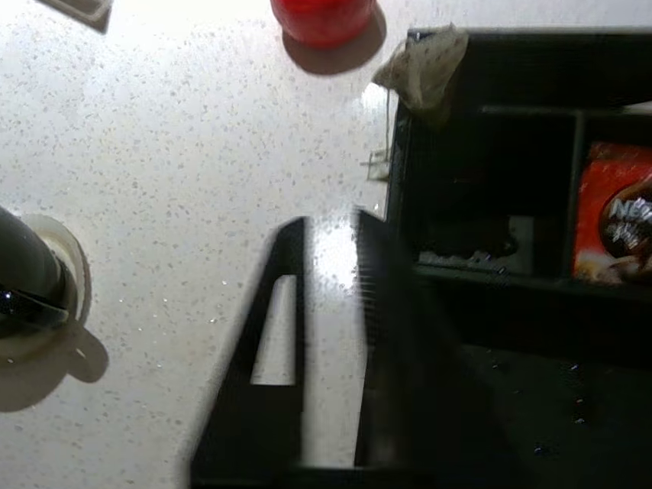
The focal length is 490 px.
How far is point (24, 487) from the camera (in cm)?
30.8
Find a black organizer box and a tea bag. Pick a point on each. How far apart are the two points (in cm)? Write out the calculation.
Black organizer box: at (546, 85), depth ≈ 23.8 cm
Tea bag: at (424, 62), depth ≈ 20.7 cm
Difference in the image plane ≈ 6.9 cm
Depth difference = 23.8 - 20.7 = 3.1 cm
Total distance = √(difference in the image plane² + depth difference²) = √(6.9² + 3.1²) = 7.6 cm
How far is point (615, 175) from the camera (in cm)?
23.0
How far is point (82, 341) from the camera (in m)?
0.328
